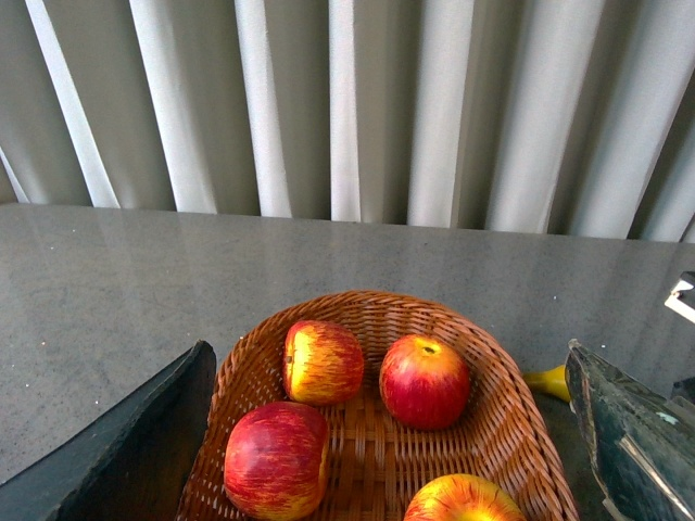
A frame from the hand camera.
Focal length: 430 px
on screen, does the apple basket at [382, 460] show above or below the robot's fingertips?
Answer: Below.
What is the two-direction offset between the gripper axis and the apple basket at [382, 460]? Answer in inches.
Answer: Right: 0.7 inches / down: 8.6 inches.
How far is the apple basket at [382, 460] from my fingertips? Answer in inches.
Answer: 10.1 inches.
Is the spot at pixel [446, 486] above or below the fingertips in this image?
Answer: Below.
